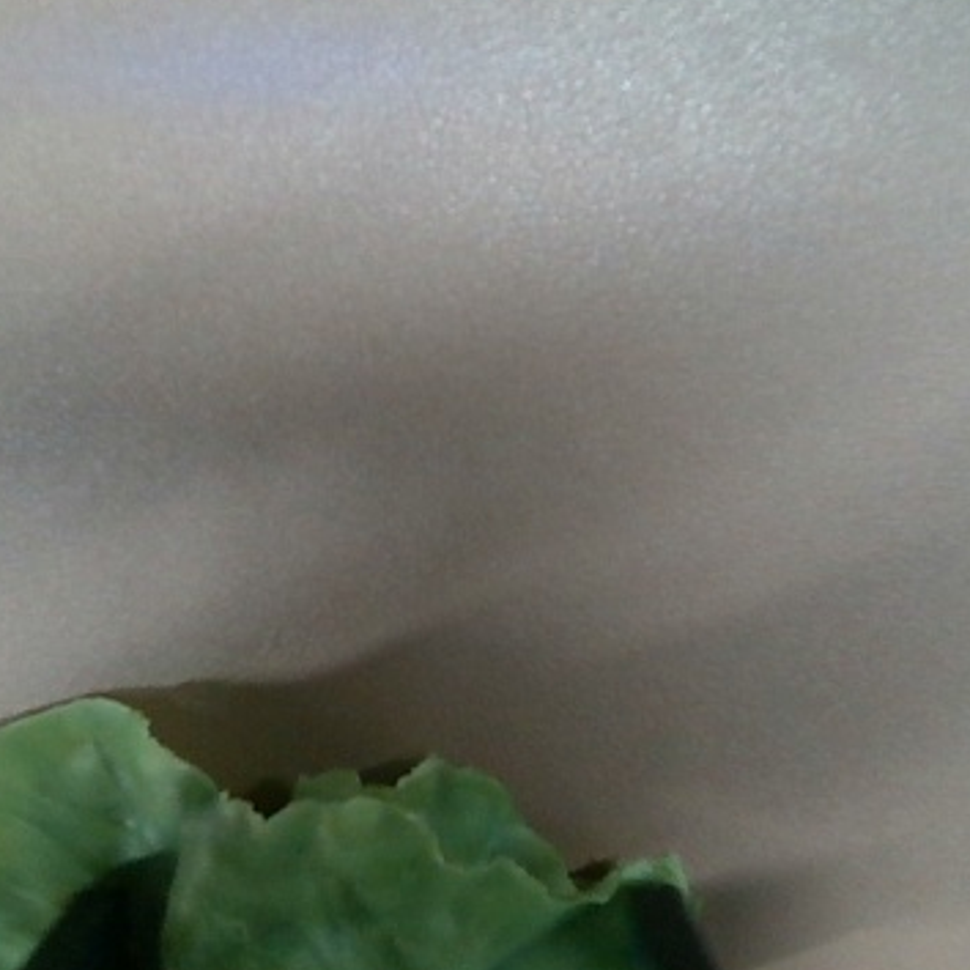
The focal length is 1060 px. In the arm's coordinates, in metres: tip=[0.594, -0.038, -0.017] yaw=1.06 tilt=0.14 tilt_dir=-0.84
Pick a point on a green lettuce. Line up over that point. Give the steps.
Green lettuce: pixel (349, 933)
Going straight down, the gripper lands at: (380, 919)
Error right in the picture ≈ -0.001 m
Error up in the picture ≈ 0.018 m
Picture right, in the arm's axes = (cos(yaw), sin(yaw)) = (cos(1.06), sin(1.06)) = (0.489, 0.872)
Picture up, in the arm's axes = (-sin(yaw), cos(yaw)) = (-0.872, 0.489)
Move = error right · picture right + error up · picture up = -0.001 · (0.489, 0.872) + 0.018 · (-0.872, 0.489) = (-0.016, 0.008) m
Target = tip + move = (0.594, -0.038) + (-0.016, 0.008) = (0.578, -0.030) m
Distance to move = √((-0.016)² + 0.008²) = 0.018 m
Already lined up (within 0.02 m)? 0.018 < 0.02, so yes
